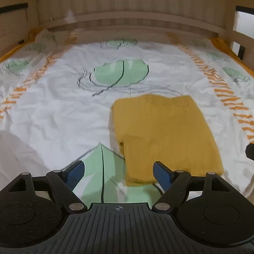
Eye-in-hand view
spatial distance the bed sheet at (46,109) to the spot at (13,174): 22 cm.
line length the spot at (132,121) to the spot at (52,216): 26 cm.
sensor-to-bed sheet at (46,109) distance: 38 cm.
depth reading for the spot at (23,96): 44 cm.
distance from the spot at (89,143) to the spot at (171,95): 28 cm.
